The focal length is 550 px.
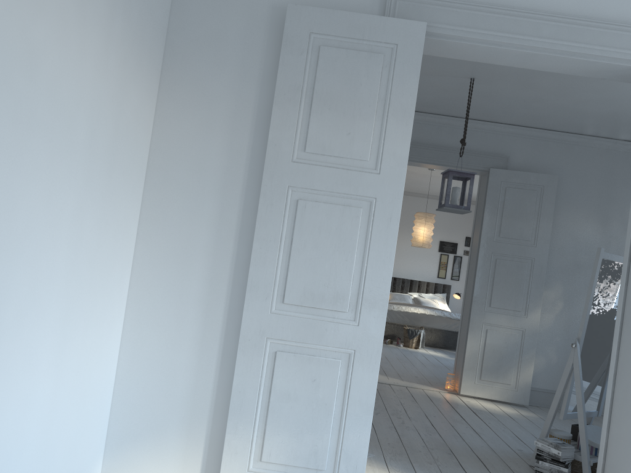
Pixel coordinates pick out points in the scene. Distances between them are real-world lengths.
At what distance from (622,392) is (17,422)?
2721 millimetres

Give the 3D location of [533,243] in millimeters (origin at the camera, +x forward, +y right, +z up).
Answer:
(5506, 2201, 30)

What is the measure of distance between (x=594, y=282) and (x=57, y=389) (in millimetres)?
3121

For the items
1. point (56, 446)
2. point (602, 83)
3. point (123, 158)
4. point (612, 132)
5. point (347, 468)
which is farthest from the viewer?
point (612, 132)

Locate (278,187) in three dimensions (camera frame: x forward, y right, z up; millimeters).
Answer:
(2565, -172, 277)

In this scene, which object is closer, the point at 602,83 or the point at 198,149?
the point at 198,149

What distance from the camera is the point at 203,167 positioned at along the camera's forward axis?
2645 mm

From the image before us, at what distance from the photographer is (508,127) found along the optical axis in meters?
5.59

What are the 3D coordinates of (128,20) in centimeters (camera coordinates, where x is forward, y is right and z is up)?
(218, -75, 90)

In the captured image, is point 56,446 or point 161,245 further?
point 161,245

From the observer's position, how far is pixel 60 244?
1.87 metres

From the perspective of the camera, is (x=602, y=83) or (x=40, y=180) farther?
(x=602, y=83)

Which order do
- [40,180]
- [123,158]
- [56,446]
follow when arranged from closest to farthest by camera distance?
1. [40,180]
2. [56,446]
3. [123,158]

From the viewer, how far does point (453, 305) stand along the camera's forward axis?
442 inches

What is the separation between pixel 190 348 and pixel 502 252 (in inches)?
152

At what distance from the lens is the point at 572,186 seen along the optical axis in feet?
18.6

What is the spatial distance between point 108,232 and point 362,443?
1.48m

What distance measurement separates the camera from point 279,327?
255 centimetres

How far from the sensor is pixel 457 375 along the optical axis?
5.74 metres

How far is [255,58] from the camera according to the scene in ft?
8.72

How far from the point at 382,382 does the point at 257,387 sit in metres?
3.33

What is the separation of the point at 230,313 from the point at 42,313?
0.96 m

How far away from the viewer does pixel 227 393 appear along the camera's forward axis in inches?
103
